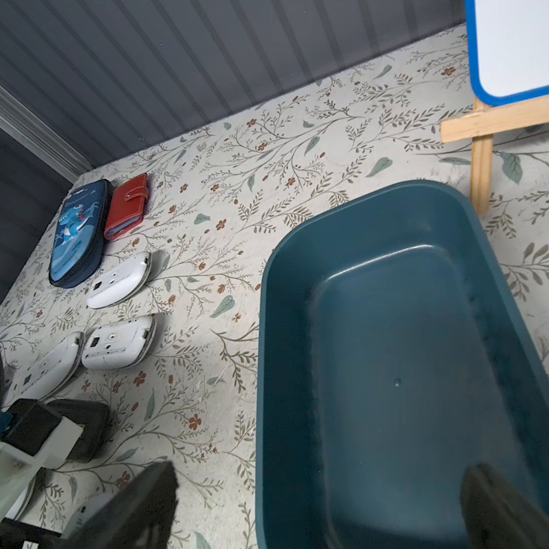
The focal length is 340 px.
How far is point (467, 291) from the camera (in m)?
0.26
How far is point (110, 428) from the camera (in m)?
0.37
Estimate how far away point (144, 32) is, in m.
0.53
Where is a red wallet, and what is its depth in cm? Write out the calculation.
Position in the image: (129, 200)
Edge pixels: (120, 236), (135, 177)
Apparent size = √((135 - 120)² + (236 - 177)²) = 61 px
Real size ≈ 10.8 cm
Depth = focal length × real size / apparent size = 340 × 10.8 / 61 = 60.2 cm
